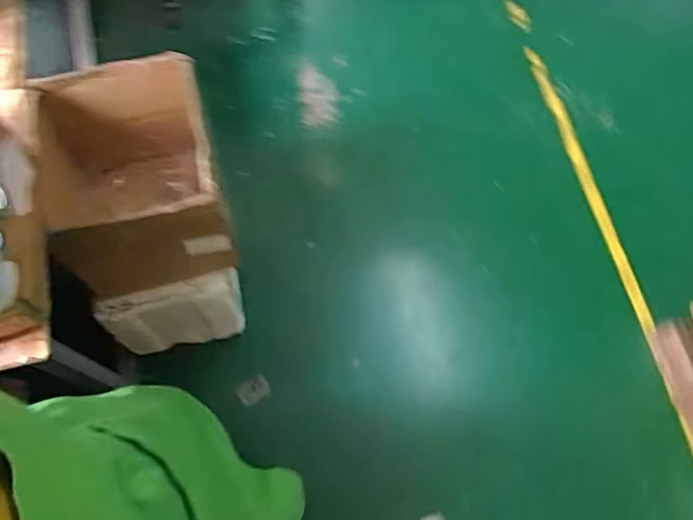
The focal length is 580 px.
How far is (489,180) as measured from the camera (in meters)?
1.779

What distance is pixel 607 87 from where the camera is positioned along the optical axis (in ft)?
6.648

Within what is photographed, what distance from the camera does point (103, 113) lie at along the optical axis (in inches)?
45.83

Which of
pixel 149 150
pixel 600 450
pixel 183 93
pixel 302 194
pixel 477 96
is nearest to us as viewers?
pixel 183 93

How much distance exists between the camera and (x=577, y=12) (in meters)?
1.959

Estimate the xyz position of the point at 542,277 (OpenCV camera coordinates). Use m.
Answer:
(0.578, 0.053, 1.702)

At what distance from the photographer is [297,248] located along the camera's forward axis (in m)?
1.646

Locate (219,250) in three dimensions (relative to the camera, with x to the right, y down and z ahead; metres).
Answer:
(-0.251, -0.020, 1.143)

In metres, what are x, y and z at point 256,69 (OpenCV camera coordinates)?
(-0.277, -0.591, 1.789)

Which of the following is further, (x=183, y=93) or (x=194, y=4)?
(x=194, y=4)

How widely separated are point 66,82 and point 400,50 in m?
1.156

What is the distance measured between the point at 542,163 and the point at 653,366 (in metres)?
0.671

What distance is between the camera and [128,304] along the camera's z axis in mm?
1214

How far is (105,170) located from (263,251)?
19.34 inches

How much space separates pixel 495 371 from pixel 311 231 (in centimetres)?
64.9

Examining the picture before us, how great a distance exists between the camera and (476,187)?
1769mm

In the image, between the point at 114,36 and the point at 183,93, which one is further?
the point at 114,36

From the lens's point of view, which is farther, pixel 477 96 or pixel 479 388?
pixel 477 96

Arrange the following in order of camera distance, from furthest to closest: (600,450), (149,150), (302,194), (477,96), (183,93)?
(477,96) > (302,194) > (600,450) > (149,150) > (183,93)

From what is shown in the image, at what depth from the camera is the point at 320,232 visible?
167.1 cm

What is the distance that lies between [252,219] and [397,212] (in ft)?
1.388

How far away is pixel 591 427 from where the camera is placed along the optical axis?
1508 millimetres

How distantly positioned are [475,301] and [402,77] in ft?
2.464
